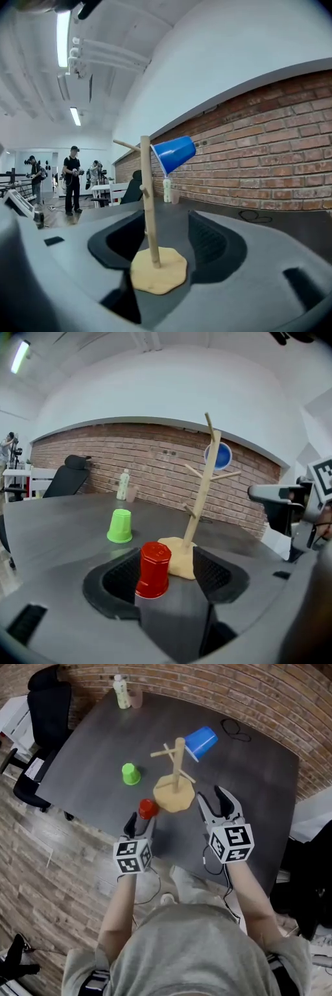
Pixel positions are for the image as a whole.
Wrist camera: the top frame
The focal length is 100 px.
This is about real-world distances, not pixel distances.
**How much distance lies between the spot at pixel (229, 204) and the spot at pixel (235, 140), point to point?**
15.9 in

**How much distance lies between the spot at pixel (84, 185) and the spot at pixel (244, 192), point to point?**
204.9 in

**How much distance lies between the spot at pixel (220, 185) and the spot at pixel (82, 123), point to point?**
206.4 in

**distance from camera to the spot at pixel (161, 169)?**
46.1 in

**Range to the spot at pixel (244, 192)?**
18.7 in

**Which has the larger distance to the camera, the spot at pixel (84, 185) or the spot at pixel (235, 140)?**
the spot at pixel (84, 185)

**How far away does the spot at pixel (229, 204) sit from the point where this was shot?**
21.5 in

